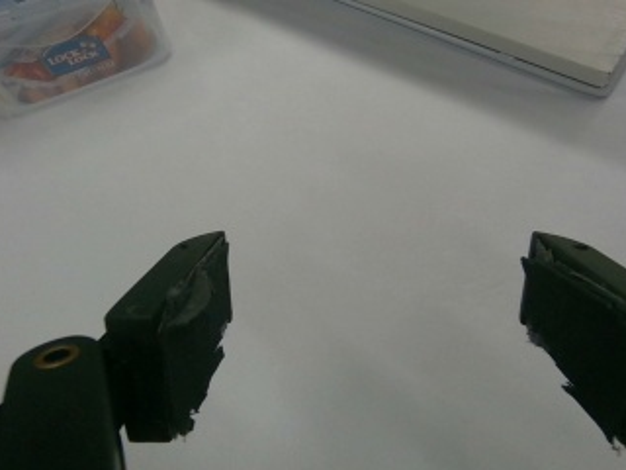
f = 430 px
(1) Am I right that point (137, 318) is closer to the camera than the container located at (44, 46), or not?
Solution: yes
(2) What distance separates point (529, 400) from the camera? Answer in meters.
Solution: approximately 0.153 m
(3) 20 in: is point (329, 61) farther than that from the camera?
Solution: no
